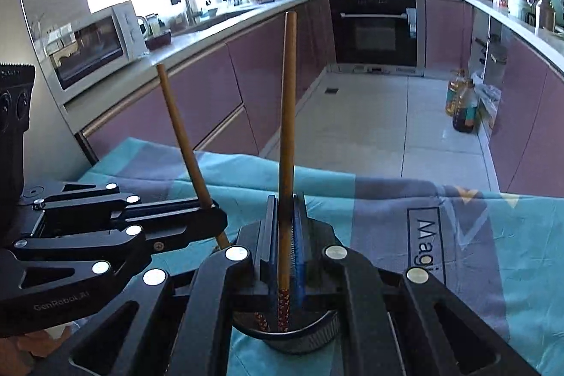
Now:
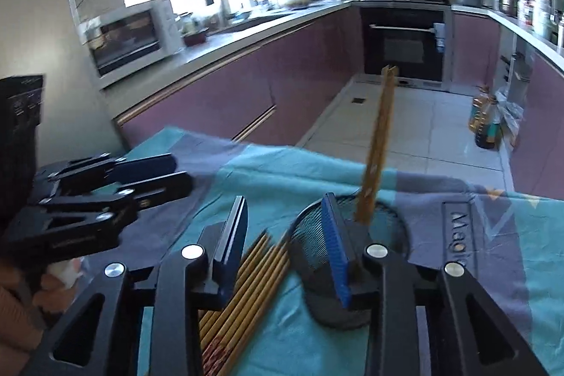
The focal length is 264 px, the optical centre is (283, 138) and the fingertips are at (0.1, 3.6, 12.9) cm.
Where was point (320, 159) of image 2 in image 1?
[276, 167]
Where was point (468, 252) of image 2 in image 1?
[436, 265]
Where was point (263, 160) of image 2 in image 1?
[217, 170]
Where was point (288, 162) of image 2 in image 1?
[242, 172]
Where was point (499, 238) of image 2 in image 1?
[472, 246]
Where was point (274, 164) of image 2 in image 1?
[228, 174]
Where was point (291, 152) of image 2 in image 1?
[246, 160]
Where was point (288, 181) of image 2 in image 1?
[241, 192]
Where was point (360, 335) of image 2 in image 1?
[322, 354]
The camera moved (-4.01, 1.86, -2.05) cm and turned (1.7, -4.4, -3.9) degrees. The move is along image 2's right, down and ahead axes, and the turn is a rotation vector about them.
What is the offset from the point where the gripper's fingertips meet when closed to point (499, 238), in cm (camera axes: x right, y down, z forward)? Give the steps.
Same point in image 1: (472, 246)
Lens distortion: significant, but it mostly cancels in the depth
With the camera's turn undone = (472, 246) rotated by (-1.7, 4.4, 3.9) degrees = (499, 277)
Shift in y = 277 - 238 = 39 px
Pixels from centre = 277 - 138 = 139 px
Depth = (focal length * move down - pixels from centre * move ahead) / shift = (264 * 1.86 - 139 * (-2.05)) / 39 = (491.04 - (-284.95)) / 39 = 775.99 / 39 = 19.9 cm
Right of the camera: about 23.5 cm
Down from the camera: about 10.9 cm
Offset = (right, down, depth) - fingertips = (23.5, 10.9, 19.9) - (0.1, 3.6, 12.9) = (23.4, 7.3, 7.0) cm
Between the fingers? no
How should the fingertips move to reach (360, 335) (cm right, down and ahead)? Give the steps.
Same point in image 1: (322, 354)
Lens distortion: too large to triangulate
Estimated depth: about 17.3 cm
Right of the camera: about 6.6 cm
Down from the camera: about 17.0 cm
Offset = (right, down, depth) - fingertips = (6.6, 17.0, 17.3) - (0.1, 3.6, 12.9) = (6.5, 13.4, 4.4) cm
Between the fingers? no
